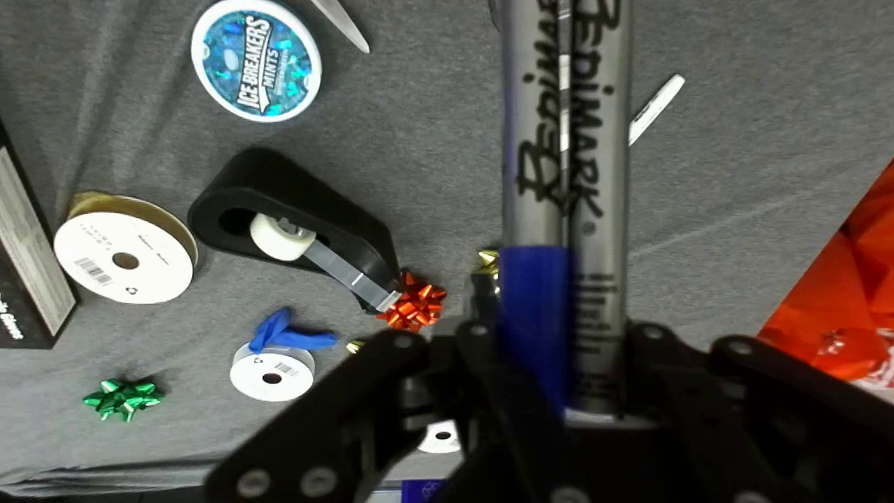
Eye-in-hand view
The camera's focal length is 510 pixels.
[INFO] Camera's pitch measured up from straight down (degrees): 42
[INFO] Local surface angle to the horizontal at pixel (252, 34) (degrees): 1
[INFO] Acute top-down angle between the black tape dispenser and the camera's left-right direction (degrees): 38
